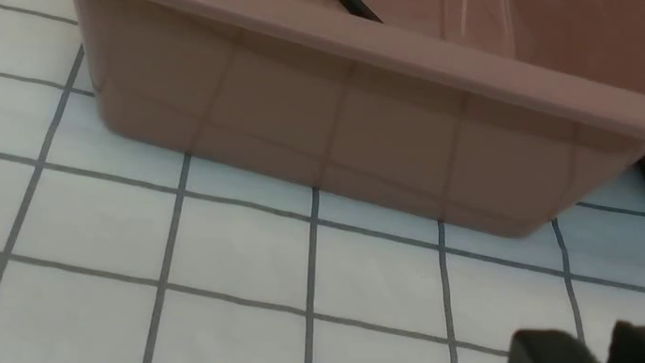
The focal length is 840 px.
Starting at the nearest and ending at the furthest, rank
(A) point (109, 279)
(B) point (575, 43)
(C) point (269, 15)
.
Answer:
(C) point (269, 15) → (A) point (109, 279) → (B) point (575, 43)

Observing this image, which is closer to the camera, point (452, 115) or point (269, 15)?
point (269, 15)

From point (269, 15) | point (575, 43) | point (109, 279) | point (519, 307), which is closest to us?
point (269, 15)

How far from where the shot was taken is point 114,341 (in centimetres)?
24.0

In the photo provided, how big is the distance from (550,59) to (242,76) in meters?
0.17

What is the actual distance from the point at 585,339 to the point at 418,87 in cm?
11.2

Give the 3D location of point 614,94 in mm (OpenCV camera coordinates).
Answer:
(79, -24, 238)

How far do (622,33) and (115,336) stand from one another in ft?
0.70

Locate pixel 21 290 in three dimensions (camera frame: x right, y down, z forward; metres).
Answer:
(-0.088, 0.032, 0.243)

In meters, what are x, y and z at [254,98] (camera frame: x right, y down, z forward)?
(-0.021, -0.026, 0.262)

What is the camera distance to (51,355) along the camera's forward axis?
0.23m

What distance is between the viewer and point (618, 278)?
320 millimetres

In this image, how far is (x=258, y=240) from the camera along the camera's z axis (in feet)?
0.92

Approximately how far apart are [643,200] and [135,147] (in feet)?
0.68

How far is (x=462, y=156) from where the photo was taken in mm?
273

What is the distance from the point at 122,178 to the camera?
0.28m

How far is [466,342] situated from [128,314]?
10.8 centimetres

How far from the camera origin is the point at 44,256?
0.829ft

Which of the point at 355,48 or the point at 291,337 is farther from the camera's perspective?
the point at 291,337

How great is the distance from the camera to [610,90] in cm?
23.9

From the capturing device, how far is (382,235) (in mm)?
300

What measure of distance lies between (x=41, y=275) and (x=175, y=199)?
5.4 centimetres

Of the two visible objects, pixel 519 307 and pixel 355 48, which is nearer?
pixel 355 48
